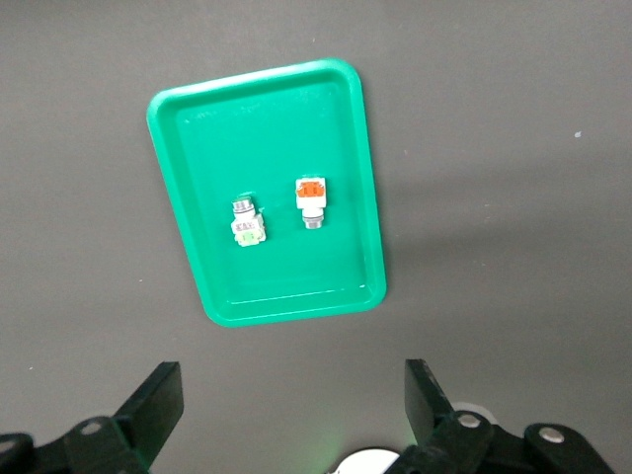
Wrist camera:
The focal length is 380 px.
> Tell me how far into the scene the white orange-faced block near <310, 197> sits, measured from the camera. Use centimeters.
The white orange-faced block near <310, 197> sits about 48.8 cm away.
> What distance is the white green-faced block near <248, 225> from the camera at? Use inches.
Maybe 19.9 in.
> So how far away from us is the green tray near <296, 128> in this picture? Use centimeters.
48.9 cm or so.
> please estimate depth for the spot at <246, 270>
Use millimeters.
It's roughly 559 mm from the lens.
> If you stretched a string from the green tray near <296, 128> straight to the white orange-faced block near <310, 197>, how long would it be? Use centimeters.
Straight line: 9.0 cm.
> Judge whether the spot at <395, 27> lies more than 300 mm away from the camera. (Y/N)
Y.
